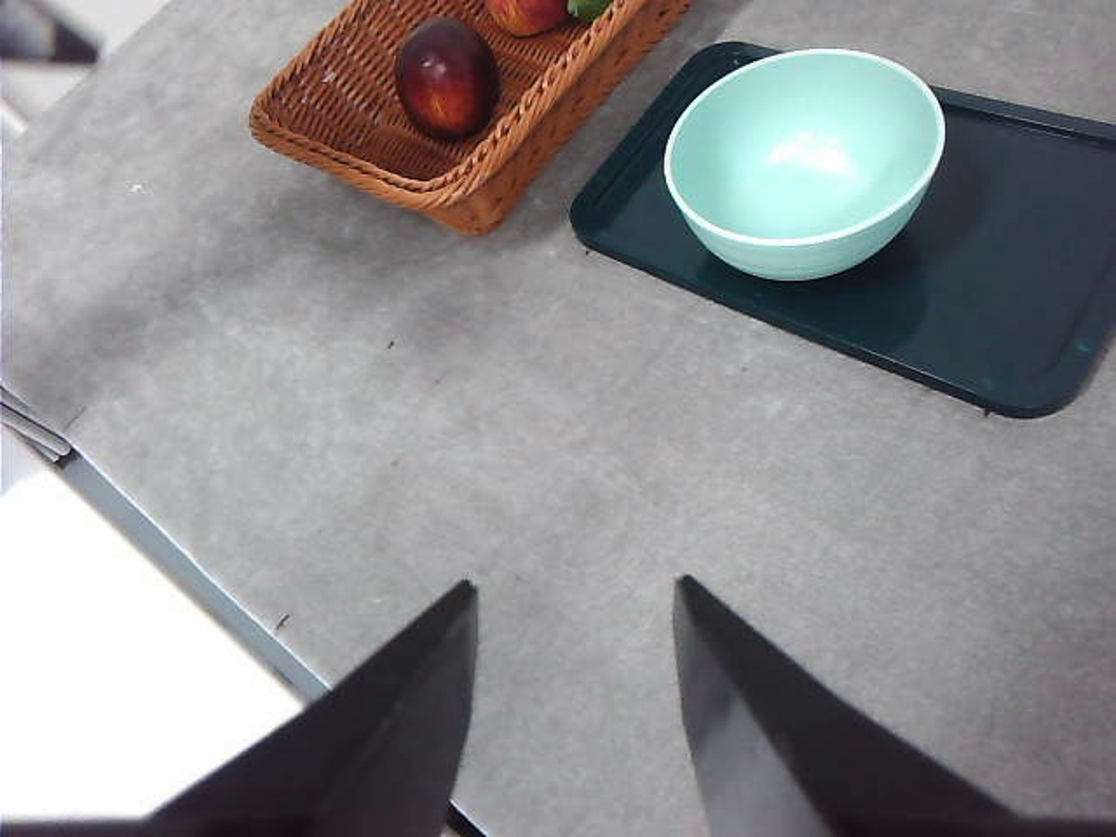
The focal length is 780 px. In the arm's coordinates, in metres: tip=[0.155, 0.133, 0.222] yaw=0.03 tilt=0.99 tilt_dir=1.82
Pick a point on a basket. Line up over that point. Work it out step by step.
Basket: at (499, 166)
Going straight down, the gripper lands at: (750, 793)
Error right in the image ~ -0.085 m
Error up in the image ~ 0.293 m
Image right, in the arm's axes = (cos(yaw), sin(yaw)) = (cos(0.03), sin(0.03)) = (1.000, 0.030)
Image up, in the arm's axes = (-sin(yaw), cos(yaw)) = (-0.030, 1.000)
Move = error right * image right + error up * image up = -0.085 * (1.000, 0.030) + 0.293 * (-0.030, 1.000) = (-0.094, 0.290) m
Goal = tip + move = (0.155, 0.133) + (-0.094, 0.290) = (0.061, 0.423) m
Distance to move = sqrt((-0.094)**2 + 0.290**2) = 0.305 m
Lined up before the move (within 0.02 m)? 0.305 >= 0.02, so no
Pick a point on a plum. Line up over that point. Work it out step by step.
Plum: at (449, 77)
Going straight down, the gripper lands at: (750, 793)
Error right in the image ~ -0.118 m
Error up in the image ~ 0.373 m
Image right, in the arm's axes = (cos(yaw), sin(yaw)) = (cos(0.03), sin(0.03)) = (1.000, 0.030)
Image up, in the arm's axes = (-sin(yaw), cos(yaw)) = (-0.030, 1.000)
Move = error right * image right + error up * image up = -0.118 * (1.000, 0.030) + 0.373 * (-0.030, 1.000) = (-0.129, 0.369) m
Goal = tip + move = (0.155, 0.133) + (-0.129, 0.369) = (0.026, 0.502) m
Distance to move = sqrt((-0.129)**2 + 0.369**2) = 0.391 m
Lined up before the move (within 0.02 m)? 0.391 >= 0.02, so no
